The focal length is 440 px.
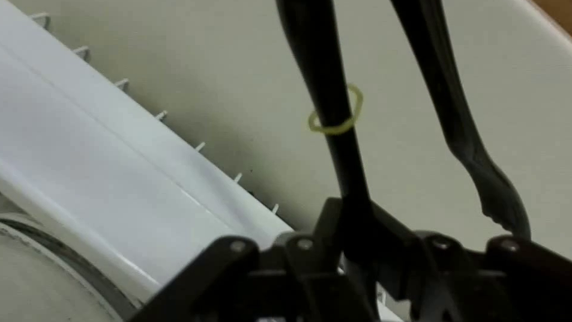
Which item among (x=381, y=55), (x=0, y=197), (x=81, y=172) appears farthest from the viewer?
(x=0, y=197)

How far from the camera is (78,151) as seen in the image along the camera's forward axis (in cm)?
23.7

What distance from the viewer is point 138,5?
291mm

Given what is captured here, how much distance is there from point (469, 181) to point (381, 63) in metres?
0.09

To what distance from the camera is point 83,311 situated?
36.6cm

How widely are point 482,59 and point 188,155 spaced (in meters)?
0.18

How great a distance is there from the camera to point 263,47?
27.7cm

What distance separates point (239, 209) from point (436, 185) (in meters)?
0.13

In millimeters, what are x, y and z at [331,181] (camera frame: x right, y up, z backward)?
(31, -14, -309)

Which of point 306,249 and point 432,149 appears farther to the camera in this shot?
point 432,149

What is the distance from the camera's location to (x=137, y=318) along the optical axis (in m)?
0.10

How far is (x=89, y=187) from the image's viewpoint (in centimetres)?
22.6

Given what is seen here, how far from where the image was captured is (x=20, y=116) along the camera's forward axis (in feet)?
0.75

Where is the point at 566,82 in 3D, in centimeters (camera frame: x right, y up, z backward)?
(14.5, 4.1, -23.7)

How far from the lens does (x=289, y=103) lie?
0.951 ft

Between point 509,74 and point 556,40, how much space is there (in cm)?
2.5

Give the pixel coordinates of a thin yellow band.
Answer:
(333, 131)

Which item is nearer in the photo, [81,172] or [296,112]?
[81,172]
